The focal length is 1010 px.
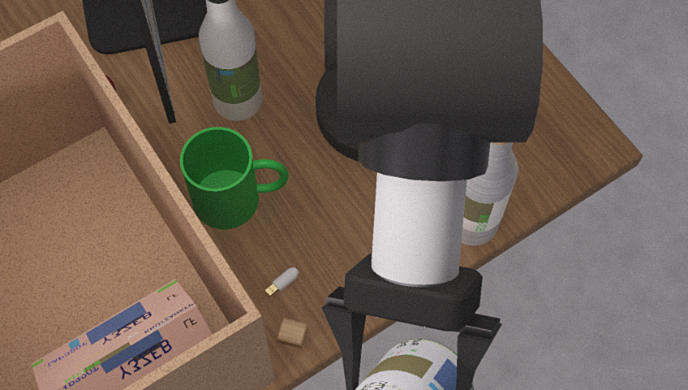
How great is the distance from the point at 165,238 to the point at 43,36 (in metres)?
0.264

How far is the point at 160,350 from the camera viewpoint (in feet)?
3.301

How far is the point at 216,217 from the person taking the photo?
1115 millimetres

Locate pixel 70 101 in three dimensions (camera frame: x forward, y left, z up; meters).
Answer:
(1.118, 0.303, 0.104)

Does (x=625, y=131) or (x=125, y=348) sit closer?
(x=125, y=348)

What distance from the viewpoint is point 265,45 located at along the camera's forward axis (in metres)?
1.251

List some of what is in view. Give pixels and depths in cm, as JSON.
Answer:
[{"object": "block", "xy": [292, 332], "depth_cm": 107.9}]

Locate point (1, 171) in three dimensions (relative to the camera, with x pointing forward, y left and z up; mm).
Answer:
(1147, 390, 27)

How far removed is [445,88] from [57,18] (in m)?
0.554

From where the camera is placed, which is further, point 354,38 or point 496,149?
point 496,149

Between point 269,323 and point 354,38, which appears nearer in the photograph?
point 354,38

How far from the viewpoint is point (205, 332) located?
1.021 m

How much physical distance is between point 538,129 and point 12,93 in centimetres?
59.8

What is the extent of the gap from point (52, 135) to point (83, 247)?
0.440 ft

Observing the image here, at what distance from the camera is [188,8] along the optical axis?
1.261 meters

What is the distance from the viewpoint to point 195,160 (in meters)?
1.119

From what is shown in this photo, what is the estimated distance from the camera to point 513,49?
57.7 cm

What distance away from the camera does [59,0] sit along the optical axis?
1.277 m
